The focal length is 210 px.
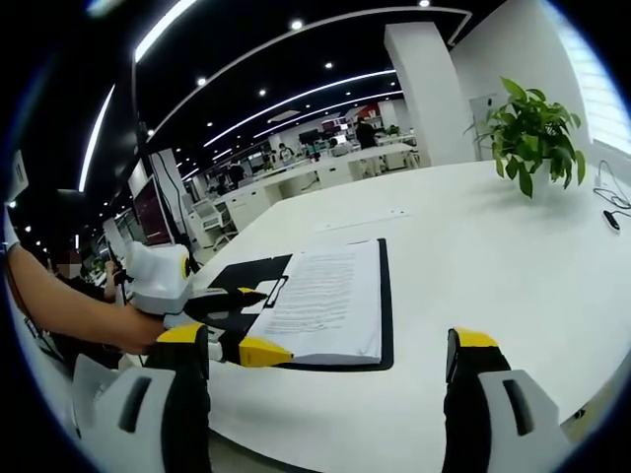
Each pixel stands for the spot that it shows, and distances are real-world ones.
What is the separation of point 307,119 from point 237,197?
4.186m

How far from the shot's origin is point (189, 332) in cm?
8.1

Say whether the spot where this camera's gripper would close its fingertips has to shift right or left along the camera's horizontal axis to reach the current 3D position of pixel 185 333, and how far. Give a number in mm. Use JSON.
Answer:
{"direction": "left", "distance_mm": 72}

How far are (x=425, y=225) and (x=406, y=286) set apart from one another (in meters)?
0.220

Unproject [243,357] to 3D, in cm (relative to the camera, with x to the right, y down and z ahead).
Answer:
(-7.4, 10.6, 16.0)

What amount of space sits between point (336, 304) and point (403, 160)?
16.650 ft

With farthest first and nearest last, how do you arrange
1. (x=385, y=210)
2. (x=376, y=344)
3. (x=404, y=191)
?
1. (x=404, y=191)
2. (x=385, y=210)
3. (x=376, y=344)

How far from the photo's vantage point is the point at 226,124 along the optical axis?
4503 millimetres

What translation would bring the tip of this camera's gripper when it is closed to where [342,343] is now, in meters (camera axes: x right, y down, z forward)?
(0.020, 0.069, 0.119)

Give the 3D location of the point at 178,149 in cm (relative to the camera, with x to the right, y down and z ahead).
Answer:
(-388.8, -248.9, 419.3)

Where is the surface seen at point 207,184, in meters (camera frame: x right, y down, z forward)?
(-3.285, -1.617, 5.088)

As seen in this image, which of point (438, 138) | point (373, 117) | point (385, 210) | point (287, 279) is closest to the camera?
point (287, 279)

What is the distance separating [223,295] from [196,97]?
172.46 inches

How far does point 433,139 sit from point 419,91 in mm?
669

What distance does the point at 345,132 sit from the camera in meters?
4.742

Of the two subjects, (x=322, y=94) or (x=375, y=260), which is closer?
(x=375, y=260)

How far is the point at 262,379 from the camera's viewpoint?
0.760 feet

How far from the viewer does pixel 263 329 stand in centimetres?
31.2

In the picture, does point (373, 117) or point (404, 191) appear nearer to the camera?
point (404, 191)

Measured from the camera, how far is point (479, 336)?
72mm

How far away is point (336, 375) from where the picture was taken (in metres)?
0.216

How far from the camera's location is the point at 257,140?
548.4cm

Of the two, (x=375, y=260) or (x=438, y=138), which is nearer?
(x=375, y=260)

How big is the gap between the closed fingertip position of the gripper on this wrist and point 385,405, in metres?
0.131

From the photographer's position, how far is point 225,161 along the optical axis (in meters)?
5.417

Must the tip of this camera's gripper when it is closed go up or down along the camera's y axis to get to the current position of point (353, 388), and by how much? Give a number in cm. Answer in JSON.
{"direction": "down", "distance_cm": 10.6}

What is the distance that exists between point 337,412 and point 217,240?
11.696 feet
